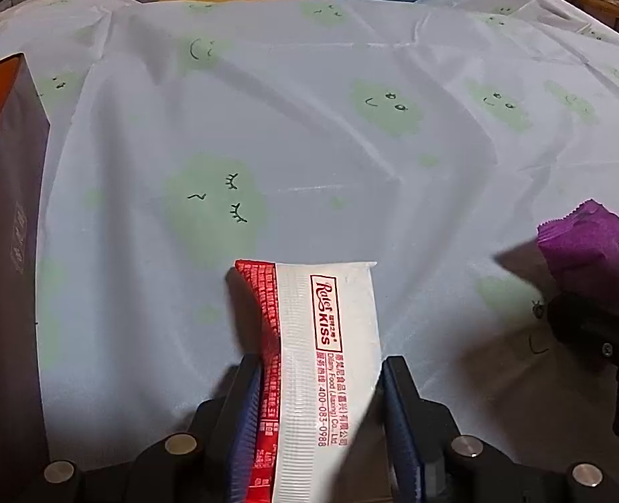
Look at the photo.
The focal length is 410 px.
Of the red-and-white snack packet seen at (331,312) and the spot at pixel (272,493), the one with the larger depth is the red-and-white snack packet seen at (331,312).
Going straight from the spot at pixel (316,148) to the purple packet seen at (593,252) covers 0.140 m.
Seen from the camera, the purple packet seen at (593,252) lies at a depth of 0.134 m.
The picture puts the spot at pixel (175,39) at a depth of 0.300 m.
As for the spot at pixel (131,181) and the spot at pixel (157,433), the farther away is the spot at pixel (131,181).
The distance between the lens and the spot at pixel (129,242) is 0.163 m.
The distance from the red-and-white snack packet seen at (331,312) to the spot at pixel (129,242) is 0.096 m.
